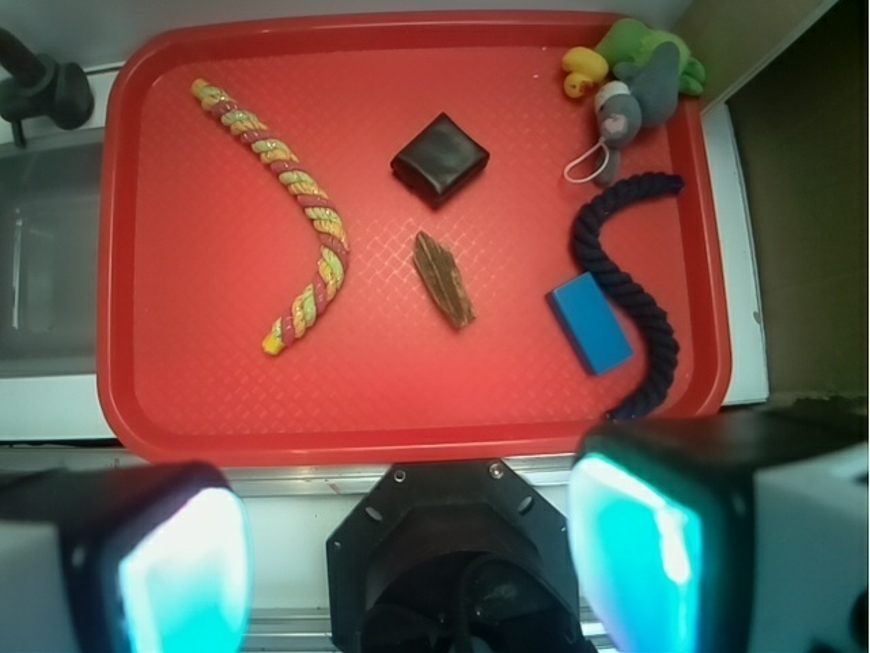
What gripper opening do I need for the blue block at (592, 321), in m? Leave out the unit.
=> 0.034
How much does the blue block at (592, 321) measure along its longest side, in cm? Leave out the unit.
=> 6.3
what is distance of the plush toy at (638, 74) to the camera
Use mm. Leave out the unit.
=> 280
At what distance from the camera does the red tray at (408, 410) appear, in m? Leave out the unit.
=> 0.286
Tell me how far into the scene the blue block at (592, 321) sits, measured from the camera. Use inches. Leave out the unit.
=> 11.2
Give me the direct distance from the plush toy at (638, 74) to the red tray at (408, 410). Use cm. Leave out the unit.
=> 26.6
